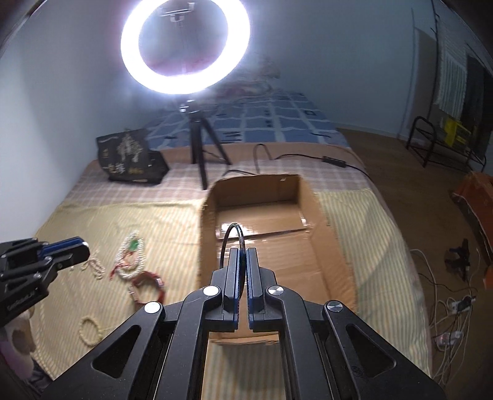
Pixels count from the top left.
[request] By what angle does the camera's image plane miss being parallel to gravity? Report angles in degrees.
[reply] 42
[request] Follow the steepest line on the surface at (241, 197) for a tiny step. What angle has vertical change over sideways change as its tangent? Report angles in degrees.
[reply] 81
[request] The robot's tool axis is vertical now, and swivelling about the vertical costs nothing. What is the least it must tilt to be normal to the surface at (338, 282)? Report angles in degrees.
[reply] 81
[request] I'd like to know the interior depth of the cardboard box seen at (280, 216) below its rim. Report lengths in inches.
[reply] 2.2
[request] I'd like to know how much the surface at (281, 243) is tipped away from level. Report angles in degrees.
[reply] 2
